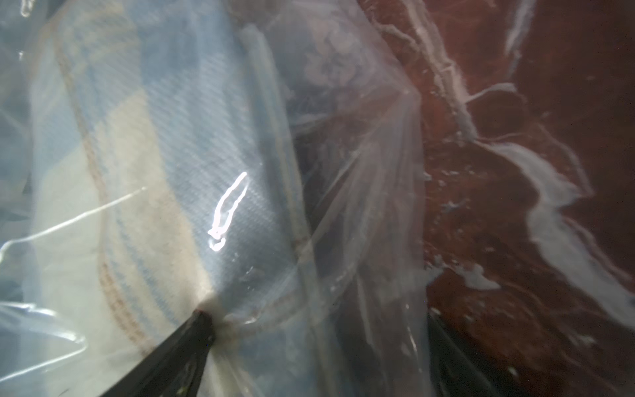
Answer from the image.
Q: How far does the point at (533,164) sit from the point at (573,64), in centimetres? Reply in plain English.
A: The estimated distance from the point at (533,164) to the point at (573,64) is 3.6 centimetres.
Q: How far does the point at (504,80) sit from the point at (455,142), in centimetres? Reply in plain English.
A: The estimated distance from the point at (504,80) to the point at (455,142) is 2.8 centimetres.
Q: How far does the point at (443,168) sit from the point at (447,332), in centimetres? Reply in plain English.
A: The estimated distance from the point at (443,168) to the point at (447,332) is 6.2 centimetres.
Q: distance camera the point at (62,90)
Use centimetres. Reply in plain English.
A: As far as I can tell, the point at (62,90) is 8.5 centimetres from the camera.
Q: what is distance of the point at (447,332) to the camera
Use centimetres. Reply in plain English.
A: The depth of the point at (447,332) is 7.9 centimetres.
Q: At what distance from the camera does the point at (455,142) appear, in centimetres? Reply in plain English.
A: The point at (455,142) sits 9.9 centimetres from the camera.
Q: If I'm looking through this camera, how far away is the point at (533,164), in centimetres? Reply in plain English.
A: Looking through the camera, the point at (533,164) is about 8.4 centimetres away.
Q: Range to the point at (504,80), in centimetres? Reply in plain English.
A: Looking through the camera, the point at (504,80) is about 9.2 centimetres away.
